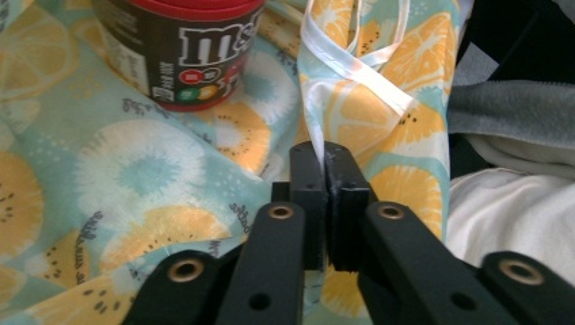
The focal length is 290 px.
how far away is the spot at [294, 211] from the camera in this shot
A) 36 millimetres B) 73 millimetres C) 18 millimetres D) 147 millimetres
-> B)
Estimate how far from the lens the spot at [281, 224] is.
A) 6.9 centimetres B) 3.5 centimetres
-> A)
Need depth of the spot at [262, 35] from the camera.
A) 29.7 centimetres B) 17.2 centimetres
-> B)
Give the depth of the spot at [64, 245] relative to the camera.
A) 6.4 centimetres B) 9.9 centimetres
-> B)
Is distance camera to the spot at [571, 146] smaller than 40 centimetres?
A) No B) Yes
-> B)
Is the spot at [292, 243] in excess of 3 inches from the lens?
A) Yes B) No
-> B)
